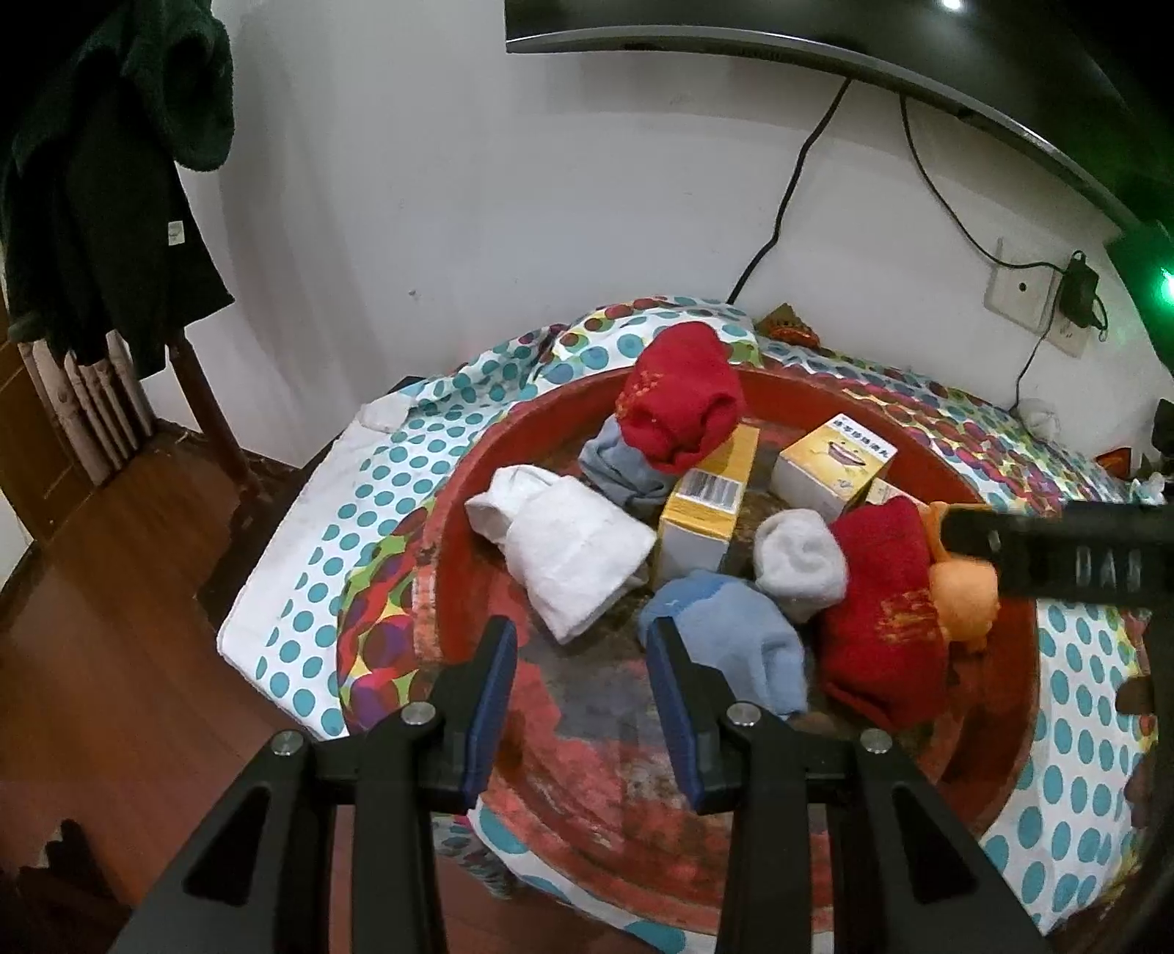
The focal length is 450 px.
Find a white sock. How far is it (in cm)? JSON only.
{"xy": [569, 551], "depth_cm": 17.9}
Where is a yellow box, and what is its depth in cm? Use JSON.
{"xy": [709, 507], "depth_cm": 18.2}
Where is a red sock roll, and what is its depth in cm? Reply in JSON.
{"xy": [679, 412], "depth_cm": 17.2}
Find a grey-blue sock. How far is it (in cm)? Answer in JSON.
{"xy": [624, 470], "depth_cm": 23.2}
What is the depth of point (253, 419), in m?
1.018
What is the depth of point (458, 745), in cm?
7.0
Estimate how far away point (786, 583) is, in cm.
16.4
